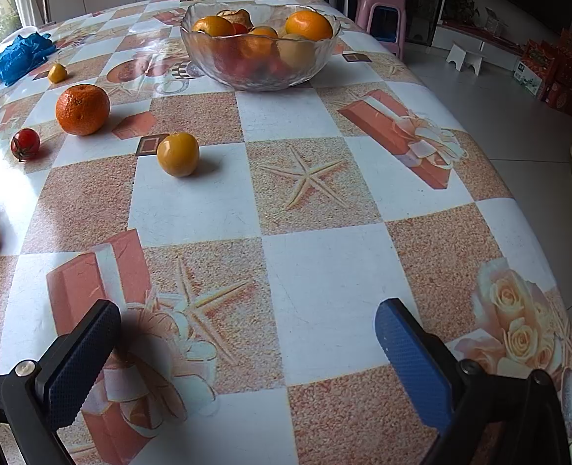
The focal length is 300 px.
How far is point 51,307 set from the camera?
0.332ft

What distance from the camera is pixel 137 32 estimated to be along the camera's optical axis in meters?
0.295

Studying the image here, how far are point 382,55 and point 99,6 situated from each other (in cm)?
158.6

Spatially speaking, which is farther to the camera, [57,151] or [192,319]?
[57,151]

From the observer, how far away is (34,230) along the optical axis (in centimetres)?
12.1

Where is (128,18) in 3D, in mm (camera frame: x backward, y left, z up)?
(-340, 237, 337)

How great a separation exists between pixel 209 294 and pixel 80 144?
0.464 ft

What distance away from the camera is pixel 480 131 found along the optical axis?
1261 millimetres

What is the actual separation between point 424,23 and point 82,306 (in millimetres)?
2410

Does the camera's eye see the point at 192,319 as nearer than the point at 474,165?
Yes

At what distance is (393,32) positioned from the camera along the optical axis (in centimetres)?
137.3

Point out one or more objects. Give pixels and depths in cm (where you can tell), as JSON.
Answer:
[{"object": "tiled floor", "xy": [500, 117]}, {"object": "orange", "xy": [82, 109], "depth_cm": 14.6}, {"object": "yellow fruit", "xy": [177, 154], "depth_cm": 13.7}, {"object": "pink stool", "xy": [382, 14], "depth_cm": 127.1}]

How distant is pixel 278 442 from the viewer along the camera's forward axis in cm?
8.8

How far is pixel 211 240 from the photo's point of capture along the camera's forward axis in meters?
0.132

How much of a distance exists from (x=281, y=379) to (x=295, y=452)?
1.15 inches

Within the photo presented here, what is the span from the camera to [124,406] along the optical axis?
0.086 metres

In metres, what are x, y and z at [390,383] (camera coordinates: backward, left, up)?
(-0.103, -0.042, -0.058)

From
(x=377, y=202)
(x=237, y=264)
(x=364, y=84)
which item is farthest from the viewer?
(x=364, y=84)
